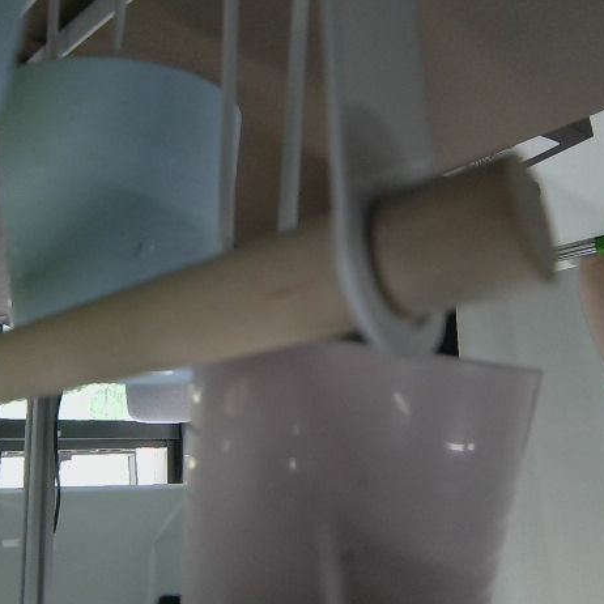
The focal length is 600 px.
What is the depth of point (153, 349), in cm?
7.9
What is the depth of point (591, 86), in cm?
32.8
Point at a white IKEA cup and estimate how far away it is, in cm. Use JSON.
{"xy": [353, 468], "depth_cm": 9.9}
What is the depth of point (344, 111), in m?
0.060
